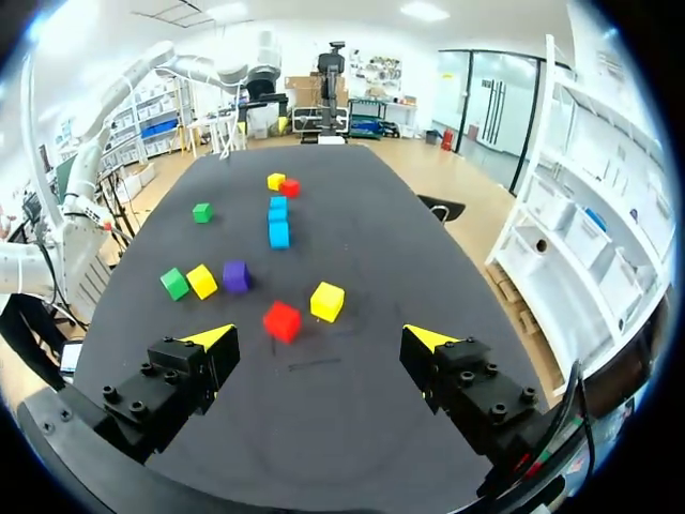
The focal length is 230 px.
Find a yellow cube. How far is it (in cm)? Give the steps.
Pixel: (326, 302)
Edges: (312, 294), (340, 308)
Size in the image = sqrt((340 - 312)^2 + (308 - 294)^2) = 31 px
True size ≈ 3.6 cm
Depth = focal length * true size / size in the image = 230 * 3.6 / 31 = 26.7 cm
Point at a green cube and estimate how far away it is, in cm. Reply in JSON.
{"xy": [174, 283], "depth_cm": 26.1}
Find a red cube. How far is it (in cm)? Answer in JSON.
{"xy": [282, 320], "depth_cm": 23.2}
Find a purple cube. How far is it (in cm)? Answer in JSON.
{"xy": [237, 275], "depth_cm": 27.6}
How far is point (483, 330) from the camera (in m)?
0.25
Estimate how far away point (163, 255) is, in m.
0.34
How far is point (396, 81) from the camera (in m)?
3.58
